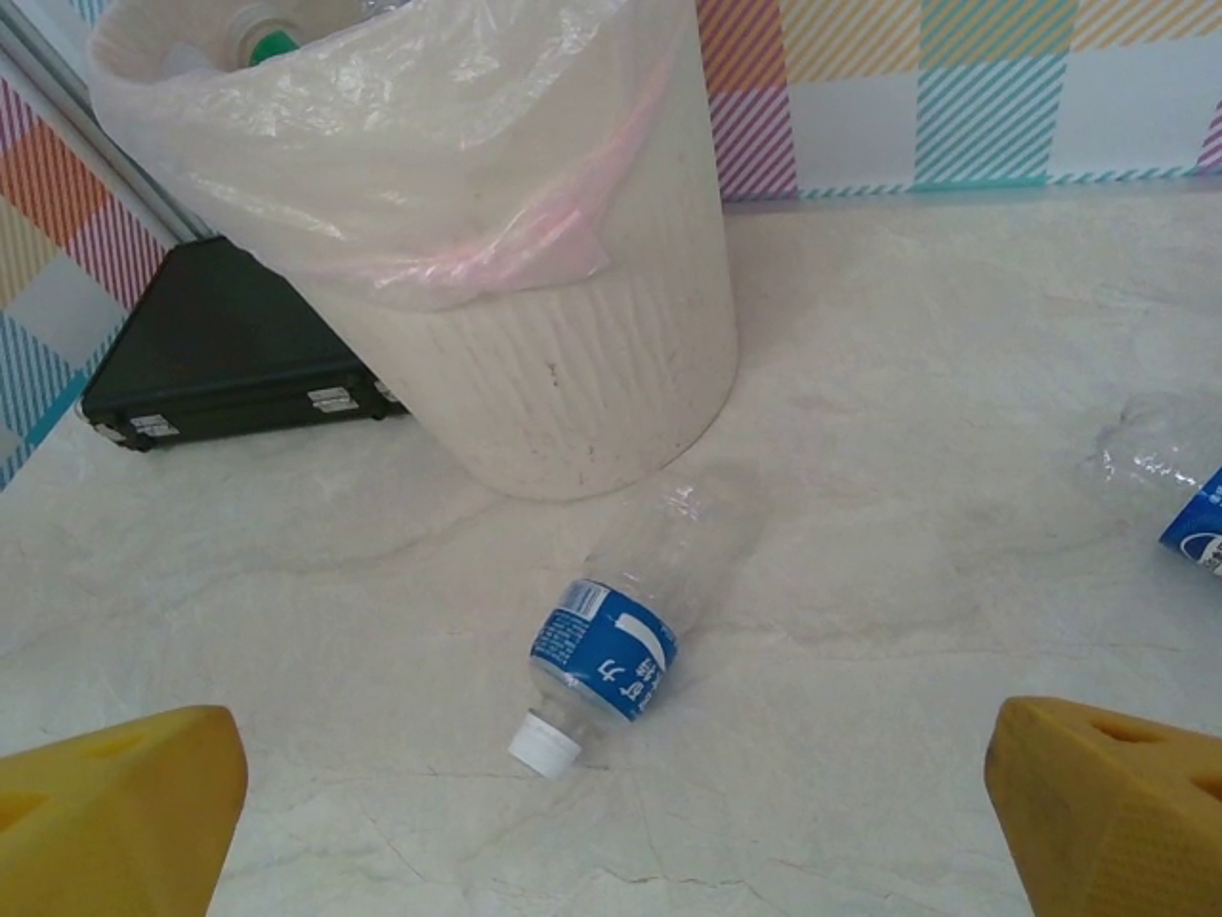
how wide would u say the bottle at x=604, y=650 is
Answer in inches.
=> ~2.5 inches
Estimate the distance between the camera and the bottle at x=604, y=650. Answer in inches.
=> ~13.8 inches
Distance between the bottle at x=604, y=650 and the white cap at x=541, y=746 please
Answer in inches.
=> ~2.1 inches
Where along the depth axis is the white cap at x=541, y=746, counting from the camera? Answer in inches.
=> ~13.7 inches
